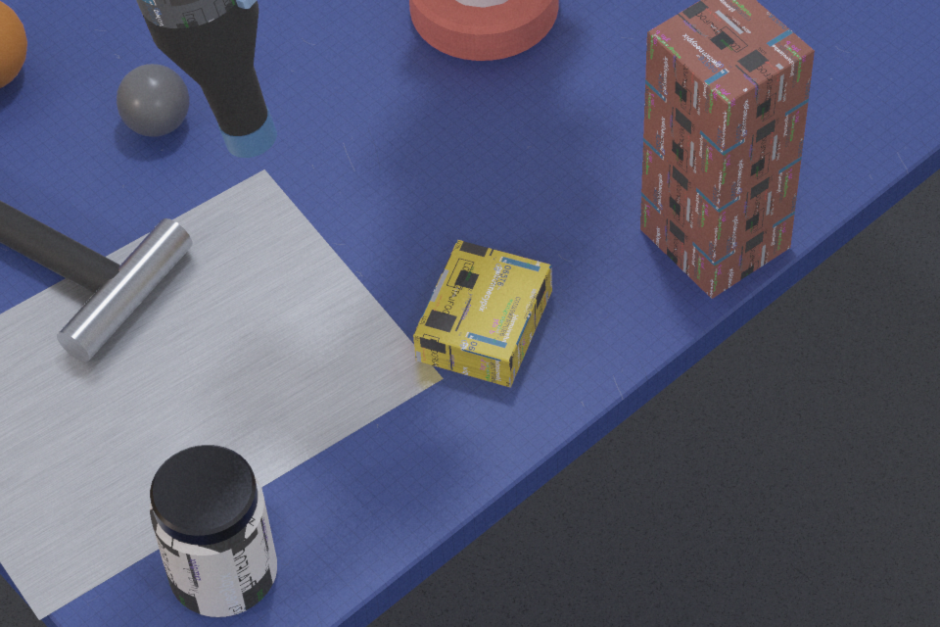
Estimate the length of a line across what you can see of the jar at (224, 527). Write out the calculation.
Real size: about 6.5 cm
Edges: (158, 544), (267, 517)
Apparent size = sqrt((267 - 158)^2 + (544 - 517)^2) = 112 px
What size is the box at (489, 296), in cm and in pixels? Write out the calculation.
Real size: about 8.6 cm
Edges: (457, 372), (508, 254)
Apparent size = sqrt((508 - 457)^2 + (372 - 254)^2) = 129 px
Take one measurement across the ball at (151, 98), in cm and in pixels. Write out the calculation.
Real size: about 4.9 cm
Edges: (127, 74), (178, 125)
Apparent size = sqrt((178 - 127)^2 + (125 - 74)^2) = 72 px
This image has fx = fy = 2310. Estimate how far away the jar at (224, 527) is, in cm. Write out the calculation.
Distance from the camera = focal length * real size / apparent size = 2310 * 6.5 / 112 = 134.1 cm
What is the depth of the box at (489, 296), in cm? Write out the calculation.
Distance from the camera = focal length * real size / apparent size = 2310 * 8.6 / 129 = 154.0 cm
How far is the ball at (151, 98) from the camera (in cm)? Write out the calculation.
Distance from the camera = focal length * real size / apparent size = 2310 * 4.9 / 72 = 157.2 cm
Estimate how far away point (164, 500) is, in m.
1.328
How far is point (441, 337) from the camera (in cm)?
147.2
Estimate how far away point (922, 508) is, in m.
2.166
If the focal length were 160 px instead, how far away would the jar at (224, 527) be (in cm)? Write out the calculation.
Distance from the camera = focal length * real size / apparent size = 160 * 6.5 / 112 = 9.3 cm
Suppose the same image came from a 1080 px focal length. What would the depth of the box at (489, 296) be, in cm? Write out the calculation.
Distance from the camera = focal length * real size / apparent size = 1080 * 8.6 / 129 = 72.0 cm
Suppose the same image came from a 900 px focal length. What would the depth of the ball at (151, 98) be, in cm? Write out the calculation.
Distance from the camera = focal length * real size / apparent size = 900 * 4.9 / 72 = 61.2 cm
